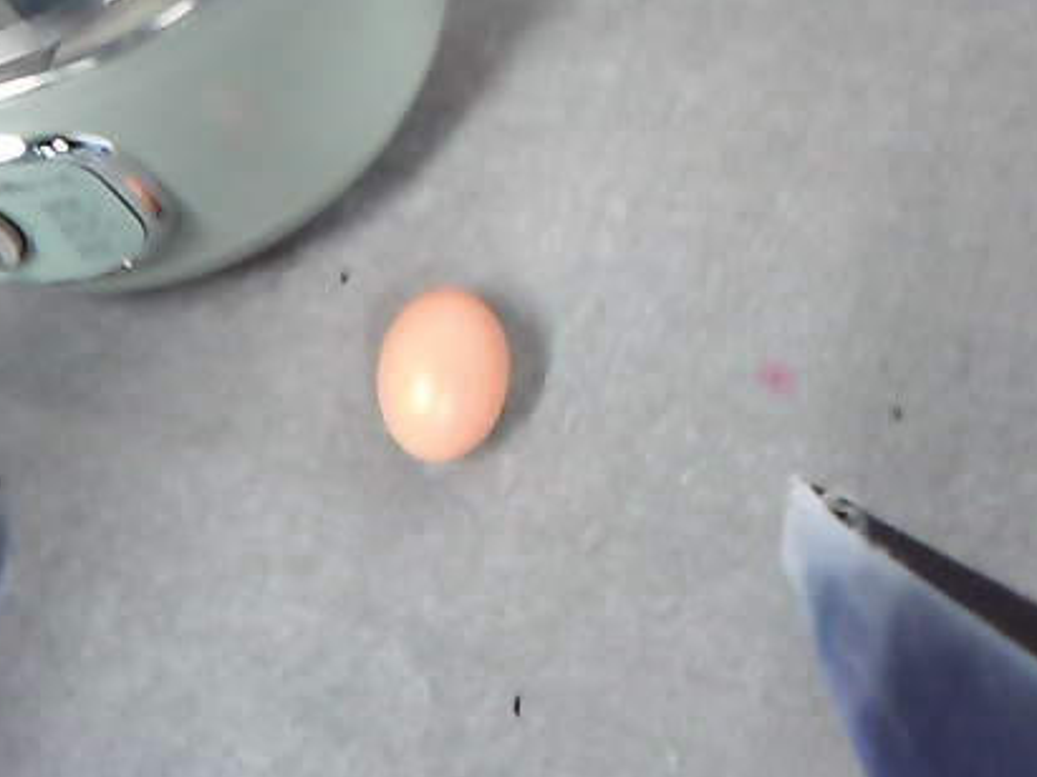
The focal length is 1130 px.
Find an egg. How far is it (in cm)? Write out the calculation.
Location: (440, 374)
Edges: (426, 462), (461, 289)
Apparent size = sqrt((461 - 426)^2 + (462 - 289)^2) = 177 px
Actual size ≈ 5.8 cm
Distance from the camera = focal length * actual size / apparent size = 1130 * 5.8 / 177 = 37.0 cm
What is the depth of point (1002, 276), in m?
0.369
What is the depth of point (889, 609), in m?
0.111
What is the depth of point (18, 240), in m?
0.365
